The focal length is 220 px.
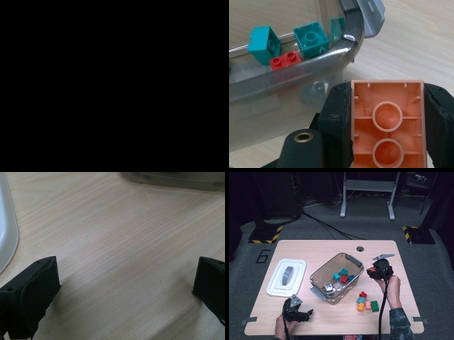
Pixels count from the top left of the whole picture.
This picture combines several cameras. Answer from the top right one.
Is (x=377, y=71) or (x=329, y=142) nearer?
(x=329, y=142)

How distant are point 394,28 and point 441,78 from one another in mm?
91

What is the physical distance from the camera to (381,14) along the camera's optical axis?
0.505 feet

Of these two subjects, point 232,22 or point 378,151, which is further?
point 232,22

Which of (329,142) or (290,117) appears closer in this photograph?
(329,142)

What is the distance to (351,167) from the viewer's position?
0.087 metres

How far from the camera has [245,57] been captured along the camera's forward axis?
287mm

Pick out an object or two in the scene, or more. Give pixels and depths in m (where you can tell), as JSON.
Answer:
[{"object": "bin", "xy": [254, 101], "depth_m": 0.122}, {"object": "orange brick", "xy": [388, 135], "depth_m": 0.089}, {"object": "red brick", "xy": [287, 60]}]

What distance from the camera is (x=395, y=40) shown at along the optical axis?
0.279 m

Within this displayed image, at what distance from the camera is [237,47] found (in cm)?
29.6

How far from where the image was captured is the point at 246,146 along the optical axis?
0.240m

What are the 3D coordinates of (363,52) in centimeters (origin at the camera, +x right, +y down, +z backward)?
(2.7, -3.9, -27.6)

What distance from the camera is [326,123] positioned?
7.3 centimetres

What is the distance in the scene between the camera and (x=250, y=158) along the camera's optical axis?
23.5 centimetres

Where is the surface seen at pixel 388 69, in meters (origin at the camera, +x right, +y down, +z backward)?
(0.057, -0.018, -0.262)

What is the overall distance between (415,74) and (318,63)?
0.166 m

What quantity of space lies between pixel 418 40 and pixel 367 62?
73 millimetres
